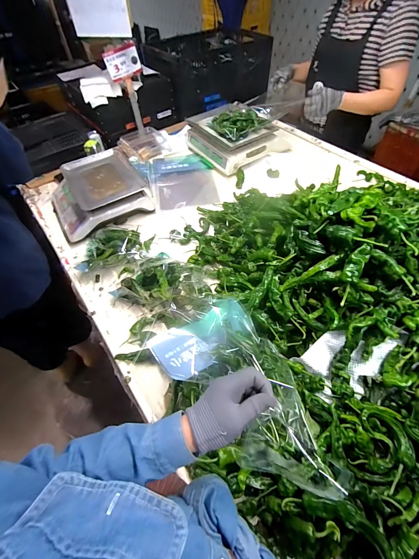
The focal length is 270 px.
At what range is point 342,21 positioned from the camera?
1018 millimetres

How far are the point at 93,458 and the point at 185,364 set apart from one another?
233 mm

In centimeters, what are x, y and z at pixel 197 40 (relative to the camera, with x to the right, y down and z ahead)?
(-6.4, -131.5, 146.8)

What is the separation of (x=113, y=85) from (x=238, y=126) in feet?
1.84

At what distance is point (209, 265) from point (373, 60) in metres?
1.00

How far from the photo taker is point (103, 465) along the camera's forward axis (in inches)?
12.26

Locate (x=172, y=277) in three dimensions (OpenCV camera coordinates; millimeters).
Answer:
(-103, -6, 748)

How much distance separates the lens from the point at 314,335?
57.2 cm

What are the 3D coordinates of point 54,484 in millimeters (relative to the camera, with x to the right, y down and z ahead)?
(-137, 180, 235)

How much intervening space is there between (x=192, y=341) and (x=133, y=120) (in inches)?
44.24

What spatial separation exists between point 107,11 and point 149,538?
53.62 inches

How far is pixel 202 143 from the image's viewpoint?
1163 mm

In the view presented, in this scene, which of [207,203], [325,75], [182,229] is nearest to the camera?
[182,229]

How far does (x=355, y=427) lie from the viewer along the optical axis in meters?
0.48

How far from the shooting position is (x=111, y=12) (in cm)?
91.9

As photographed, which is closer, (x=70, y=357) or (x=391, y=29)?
(x=391, y=29)

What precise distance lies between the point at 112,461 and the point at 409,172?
92.33 inches

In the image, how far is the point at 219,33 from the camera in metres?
1.47

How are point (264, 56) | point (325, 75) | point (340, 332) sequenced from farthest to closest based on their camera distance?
point (264, 56) → point (325, 75) → point (340, 332)

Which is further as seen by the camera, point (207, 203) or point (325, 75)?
point (325, 75)

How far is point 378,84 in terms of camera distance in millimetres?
1034

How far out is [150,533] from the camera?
8.31 inches

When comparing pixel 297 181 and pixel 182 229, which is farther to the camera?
pixel 297 181
